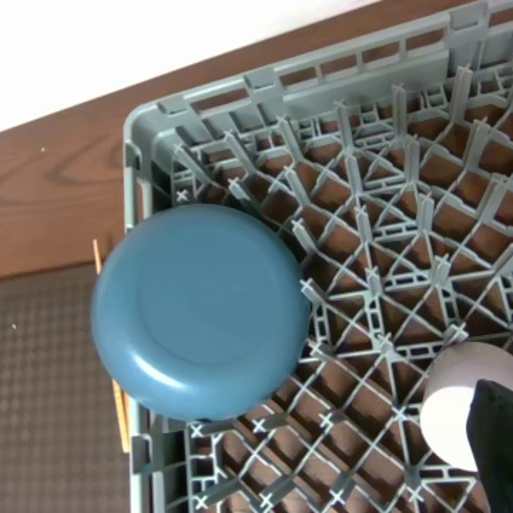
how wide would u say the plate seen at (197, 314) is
0.179 m

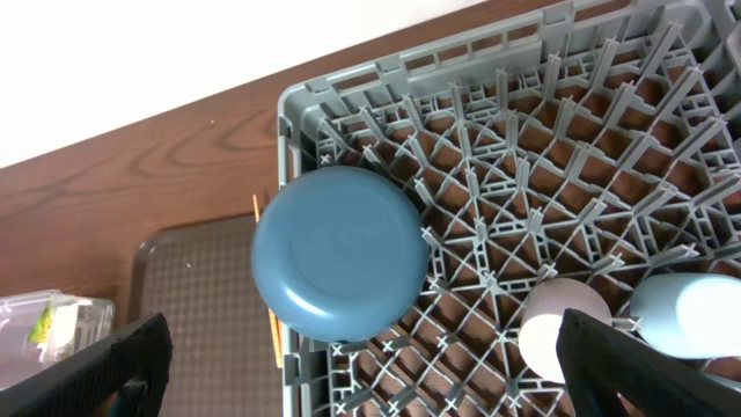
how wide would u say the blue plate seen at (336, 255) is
0.183 m

